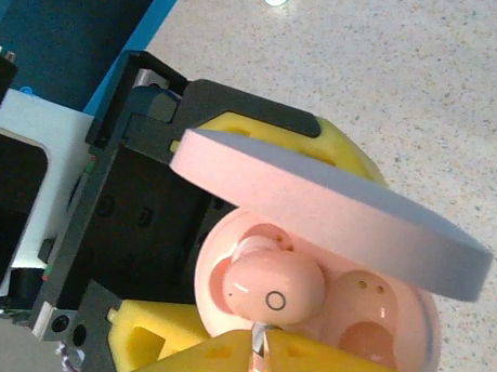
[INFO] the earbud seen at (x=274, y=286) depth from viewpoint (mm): 91
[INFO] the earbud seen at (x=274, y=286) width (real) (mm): 21
